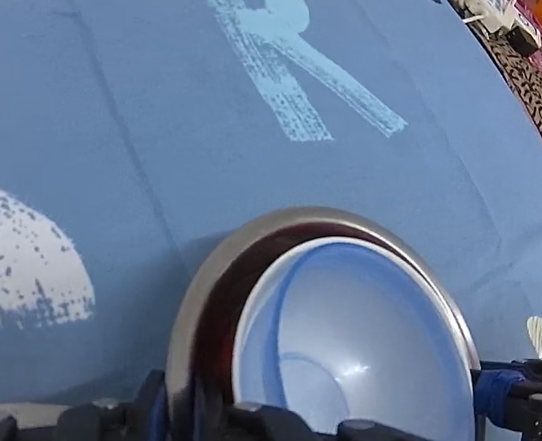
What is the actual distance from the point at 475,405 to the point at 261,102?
0.196 m

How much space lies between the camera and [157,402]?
0.378 feet

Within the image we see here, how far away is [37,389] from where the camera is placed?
16.1cm

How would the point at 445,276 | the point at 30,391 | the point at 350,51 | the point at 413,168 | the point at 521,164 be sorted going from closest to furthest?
the point at 30,391 → the point at 445,276 → the point at 413,168 → the point at 350,51 → the point at 521,164

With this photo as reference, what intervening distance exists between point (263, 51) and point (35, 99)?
15.2cm

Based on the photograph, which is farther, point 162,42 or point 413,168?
point 413,168

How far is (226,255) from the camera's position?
16.4 cm

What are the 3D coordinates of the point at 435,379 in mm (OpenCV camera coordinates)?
(68, 63, 192)

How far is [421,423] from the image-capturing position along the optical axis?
0.617 feet

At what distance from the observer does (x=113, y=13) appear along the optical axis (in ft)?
0.873

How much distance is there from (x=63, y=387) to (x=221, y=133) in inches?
5.90

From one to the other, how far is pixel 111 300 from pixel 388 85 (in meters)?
0.273

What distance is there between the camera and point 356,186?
0.298m

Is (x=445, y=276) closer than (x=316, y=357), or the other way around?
(x=316, y=357)

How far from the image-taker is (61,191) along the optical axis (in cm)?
20.2

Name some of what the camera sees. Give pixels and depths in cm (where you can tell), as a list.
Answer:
- translucent blue bowl (343, 344): 19.7 cm
- steel bowl (200, 296)

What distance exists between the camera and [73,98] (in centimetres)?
22.6

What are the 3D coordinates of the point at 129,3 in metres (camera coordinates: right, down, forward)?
(-0.081, -0.130, 0.277)
